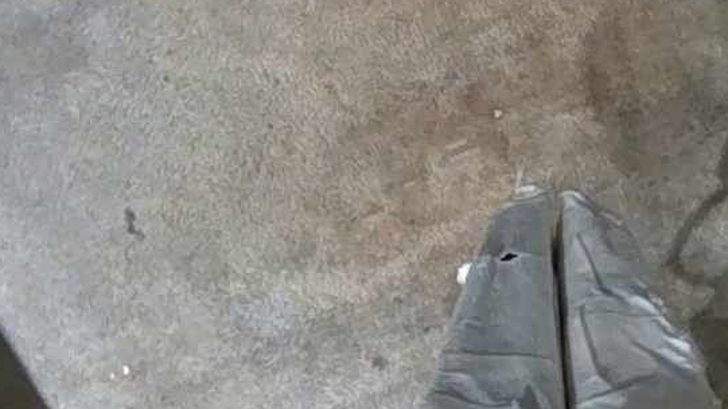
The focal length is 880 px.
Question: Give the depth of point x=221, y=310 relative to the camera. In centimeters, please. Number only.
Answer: 52.9

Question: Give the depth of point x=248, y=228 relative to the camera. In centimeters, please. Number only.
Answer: 52.1

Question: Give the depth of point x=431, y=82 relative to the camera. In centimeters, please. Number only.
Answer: 49.9

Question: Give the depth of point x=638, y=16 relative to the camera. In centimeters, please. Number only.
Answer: 48.0

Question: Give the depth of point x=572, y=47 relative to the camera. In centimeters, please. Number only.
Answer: 48.6

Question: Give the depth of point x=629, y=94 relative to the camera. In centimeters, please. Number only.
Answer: 48.5

